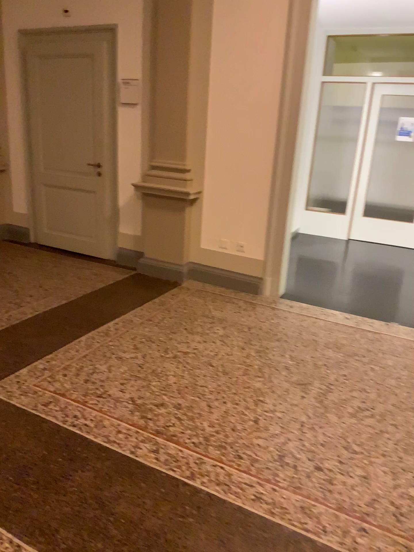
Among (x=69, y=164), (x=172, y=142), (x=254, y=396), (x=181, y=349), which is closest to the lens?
(x=254, y=396)

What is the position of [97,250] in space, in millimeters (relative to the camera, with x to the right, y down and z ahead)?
(-1167, -212, 4910)

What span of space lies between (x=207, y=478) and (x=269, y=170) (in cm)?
266

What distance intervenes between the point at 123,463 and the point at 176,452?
25cm

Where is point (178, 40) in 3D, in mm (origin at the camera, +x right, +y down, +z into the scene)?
(-234, -1969, 3949)

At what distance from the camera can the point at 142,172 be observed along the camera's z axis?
4.38 meters

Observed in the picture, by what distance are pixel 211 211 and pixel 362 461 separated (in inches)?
105

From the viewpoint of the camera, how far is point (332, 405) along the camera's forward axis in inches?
101

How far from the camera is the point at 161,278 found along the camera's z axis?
4.43 metres

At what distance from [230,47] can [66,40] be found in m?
1.74

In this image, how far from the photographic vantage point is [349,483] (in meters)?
1.99

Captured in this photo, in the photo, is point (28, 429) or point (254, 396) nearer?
point (28, 429)

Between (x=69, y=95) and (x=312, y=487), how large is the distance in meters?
4.22

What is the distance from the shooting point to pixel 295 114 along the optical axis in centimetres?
374

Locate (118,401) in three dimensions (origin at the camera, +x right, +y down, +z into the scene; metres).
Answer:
(-0.47, 0.70, 2.46)

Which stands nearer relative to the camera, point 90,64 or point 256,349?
point 256,349

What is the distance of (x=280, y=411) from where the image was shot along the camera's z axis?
2.46 metres

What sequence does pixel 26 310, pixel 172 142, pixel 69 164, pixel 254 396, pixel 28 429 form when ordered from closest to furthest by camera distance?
pixel 28 429 < pixel 254 396 < pixel 26 310 < pixel 172 142 < pixel 69 164

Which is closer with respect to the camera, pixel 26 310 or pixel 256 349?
pixel 256 349

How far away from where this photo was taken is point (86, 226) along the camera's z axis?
4938 millimetres

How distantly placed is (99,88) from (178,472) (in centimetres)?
374

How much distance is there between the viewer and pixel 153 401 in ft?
8.16

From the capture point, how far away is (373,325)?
12.0 ft
